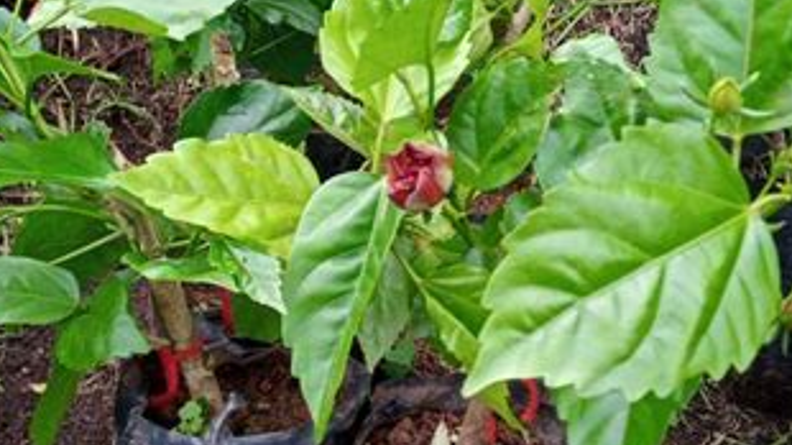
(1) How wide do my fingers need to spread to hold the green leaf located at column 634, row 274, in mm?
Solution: 89 mm
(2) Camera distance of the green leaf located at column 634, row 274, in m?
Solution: 0.633 m
